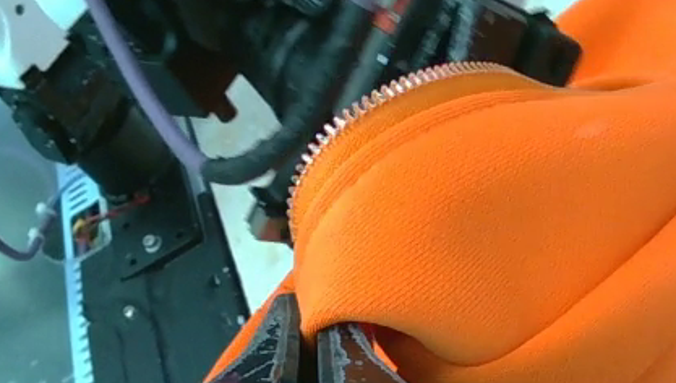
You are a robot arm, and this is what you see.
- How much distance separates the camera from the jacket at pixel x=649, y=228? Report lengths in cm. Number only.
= 14.8
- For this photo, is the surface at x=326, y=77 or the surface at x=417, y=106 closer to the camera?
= surface at x=417, y=106
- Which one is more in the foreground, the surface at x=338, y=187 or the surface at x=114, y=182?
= surface at x=338, y=187
